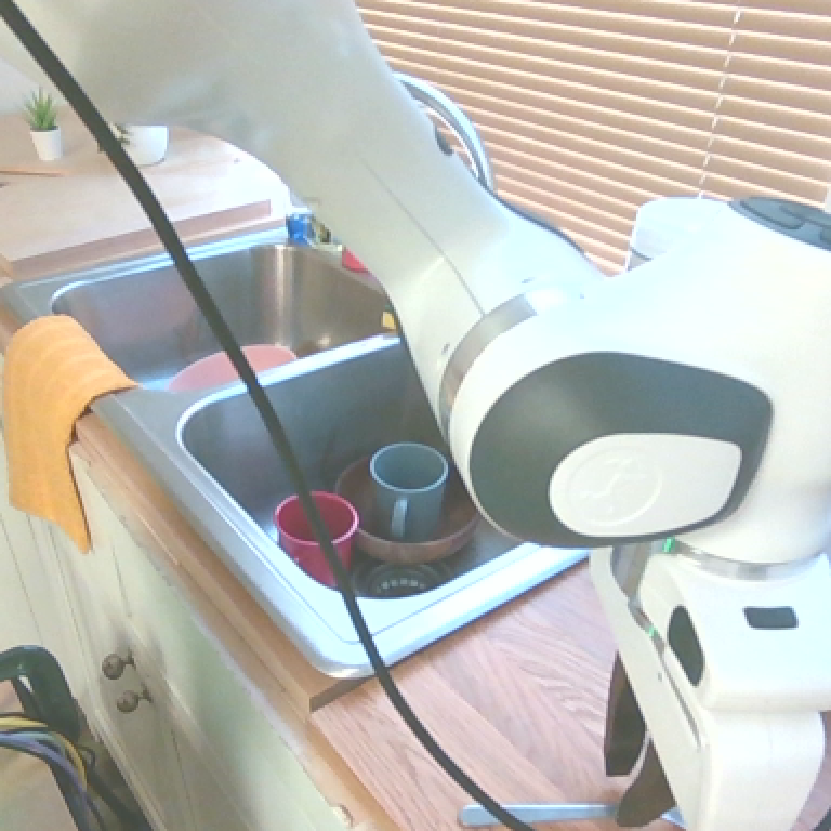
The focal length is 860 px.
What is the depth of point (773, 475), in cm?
32.7
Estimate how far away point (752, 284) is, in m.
0.296
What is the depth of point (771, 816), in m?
0.357
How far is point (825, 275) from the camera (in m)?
0.289
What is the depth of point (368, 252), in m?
0.376
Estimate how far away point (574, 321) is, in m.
0.304
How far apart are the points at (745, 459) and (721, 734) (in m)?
0.117
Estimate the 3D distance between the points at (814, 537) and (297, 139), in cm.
26.2
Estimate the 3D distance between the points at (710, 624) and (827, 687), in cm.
4.8
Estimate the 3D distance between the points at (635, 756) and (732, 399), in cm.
29.6
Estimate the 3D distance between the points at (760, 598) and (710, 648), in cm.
3.4
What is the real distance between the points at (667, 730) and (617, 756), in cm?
12.1
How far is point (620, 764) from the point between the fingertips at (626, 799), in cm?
2.0
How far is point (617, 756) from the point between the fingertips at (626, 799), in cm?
2.5
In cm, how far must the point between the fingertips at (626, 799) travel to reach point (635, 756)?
2.6
